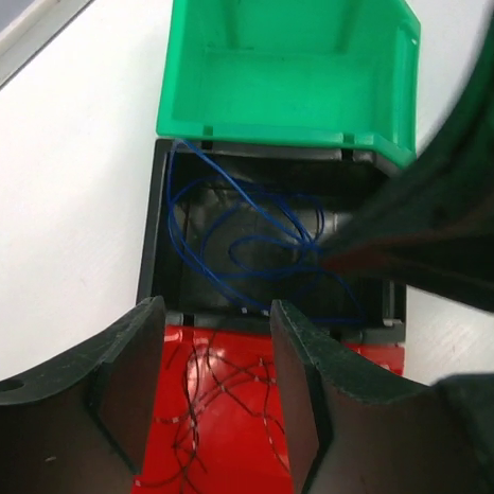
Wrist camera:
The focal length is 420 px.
- In the image, should the green bin at (316, 73) move up or down to reach the adjoining black bin at (341, 177)?
- Down.
- Is the green bin at (316, 73) positioned to the right of the end effector?
- Yes.
- In the camera view, which horizontal direction from the gripper is the adjoining black bin at (341, 177) in?
- Right.
- Would a 9.1 inches forward shift leave the gripper's fingertips beyond the adjoining black bin at (341, 177)?
- Yes.
